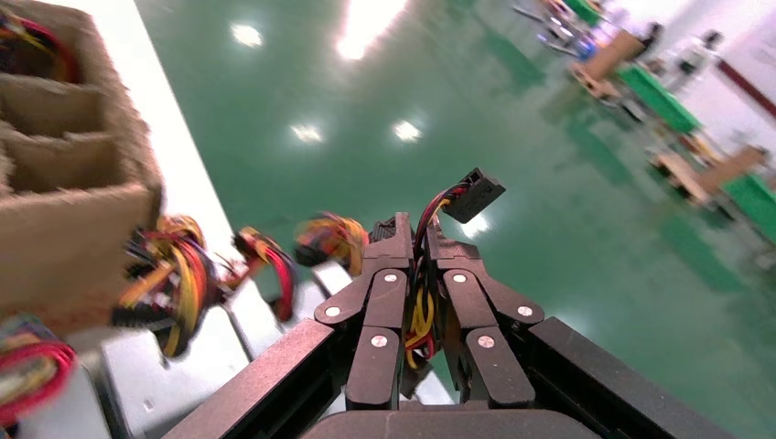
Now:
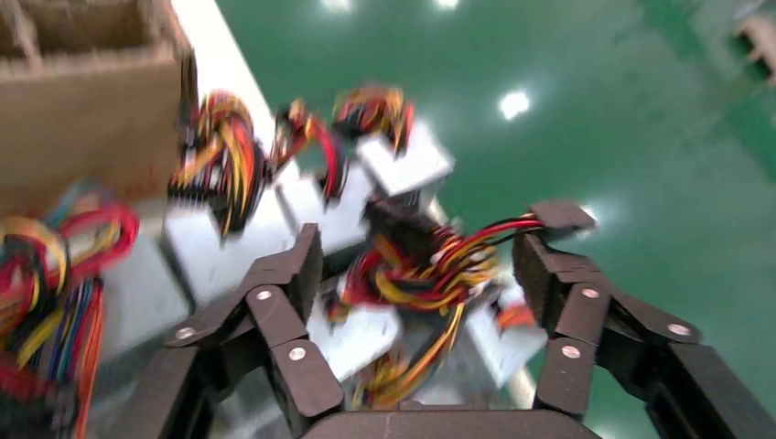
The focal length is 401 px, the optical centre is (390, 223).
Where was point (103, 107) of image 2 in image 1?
[64, 233]
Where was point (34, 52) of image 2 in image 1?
[5, 184]
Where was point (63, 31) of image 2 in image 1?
[39, 164]
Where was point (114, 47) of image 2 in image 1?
[87, 177]
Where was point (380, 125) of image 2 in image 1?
[338, 251]
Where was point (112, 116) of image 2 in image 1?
[71, 241]
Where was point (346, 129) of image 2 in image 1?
[306, 254]
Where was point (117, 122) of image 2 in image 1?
[76, 246]
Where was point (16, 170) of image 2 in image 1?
out of view
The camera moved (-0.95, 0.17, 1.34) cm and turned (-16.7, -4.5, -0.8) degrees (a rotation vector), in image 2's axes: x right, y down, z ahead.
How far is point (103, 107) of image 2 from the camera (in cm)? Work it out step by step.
Same point in image 1: (64, 233)
Lens distortion: small
Corrected for the turn = (64, 233) rotated by (16.7, 4.5, 0.8) degrees = (103, 112)
Disparity in y = 112 − 107 = 5 px, too small to triangulate
Depth ≈ 32.6 cm
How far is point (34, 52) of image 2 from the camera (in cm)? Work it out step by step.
Same point in image 1: (5, 184)
Lens distortion: small
Corrected for the turn = (5, 184) rotated by (16.7, 4.5, 0.8) degrees = (38, 61)
Disparity in y = 61 − 52 = 9 px, too small to triangulate
Depth ≈ 28.8 cm
